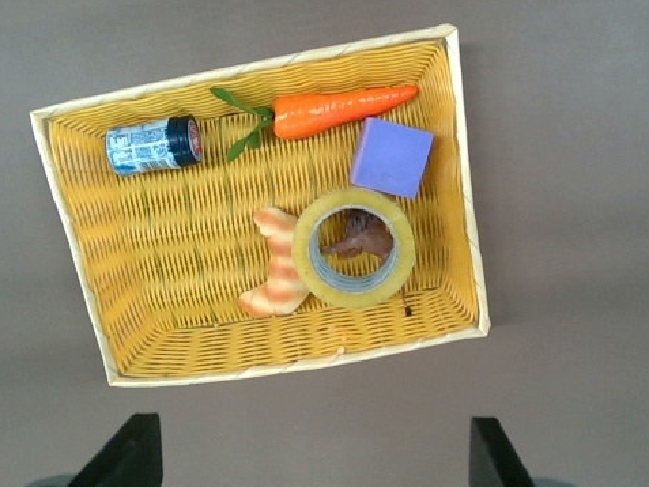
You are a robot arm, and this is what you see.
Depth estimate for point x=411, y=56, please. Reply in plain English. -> 46.0 centimetres or so.
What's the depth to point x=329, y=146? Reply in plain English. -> Estimated at 53.4 centimetres.
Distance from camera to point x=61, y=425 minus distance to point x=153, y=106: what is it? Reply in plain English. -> The gap is 13.3 centimetres.
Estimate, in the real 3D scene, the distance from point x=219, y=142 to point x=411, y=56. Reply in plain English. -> Roughly 21.0 centimetres.
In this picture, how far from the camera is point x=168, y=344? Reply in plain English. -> Its depth is about 55.9 centimetres.
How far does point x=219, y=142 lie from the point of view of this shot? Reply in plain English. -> About 54.1 centimetres from the camera.
